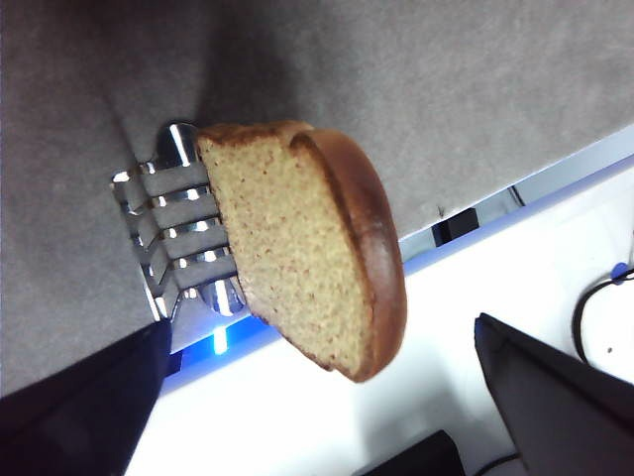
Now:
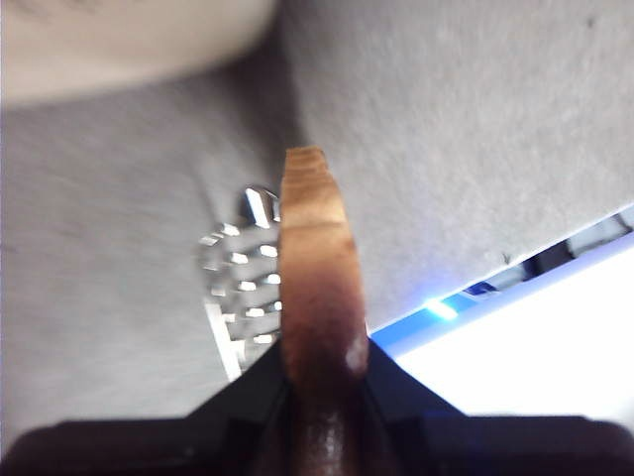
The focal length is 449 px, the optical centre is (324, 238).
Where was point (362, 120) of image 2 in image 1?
[302, 54]
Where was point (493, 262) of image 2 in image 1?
[429, 215]
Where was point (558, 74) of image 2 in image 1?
[493, 28]
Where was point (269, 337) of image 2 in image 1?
[196, 291]
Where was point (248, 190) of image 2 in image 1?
[171, 127]
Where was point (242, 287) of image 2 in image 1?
[162, 233]
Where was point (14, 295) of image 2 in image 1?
out of view
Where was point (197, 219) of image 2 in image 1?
[111, 152]
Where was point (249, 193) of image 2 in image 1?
[172, 130]
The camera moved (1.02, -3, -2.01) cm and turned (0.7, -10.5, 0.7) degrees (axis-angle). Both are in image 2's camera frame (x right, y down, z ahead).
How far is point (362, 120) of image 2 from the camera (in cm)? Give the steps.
In image 1: (302, 54)
Lens distortion: small
Without the rotation = (302, 54) rotated by (-0.7, 10.5, -0.7) degrees = (382, 59)
Shift in y = 59 - 120 = -61 px
Pixels from centre = 59 - 238 = -179 px
Depth = (focal length * move down - pixels from centre * move ahead) / shift = (449 * (-3) - (-179) * (-2.01)) / (-61) = (-1347 - 359.79) / (-61) = -1706.79 / (-61) = 28.0 cm
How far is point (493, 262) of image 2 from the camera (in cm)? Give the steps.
In image 1: (429, 215)
Lens distortion: small
Without the rotation = (429, 215) rotated by (-0.7, 10.5, -0.7) degrees = (520, 217)
Shift in y = 217 - 262 = -45 px
Pixels from centre = 217 - 238 = -21 px
Depth = (focal length * move down - pixels from centre * move ahead) / shift = (449 * (-3) - (-21) * (-2.01)) / (-45) = (-1347 - 42.21) / (-45) = -1389.21 / (-45) = 30.9 cm
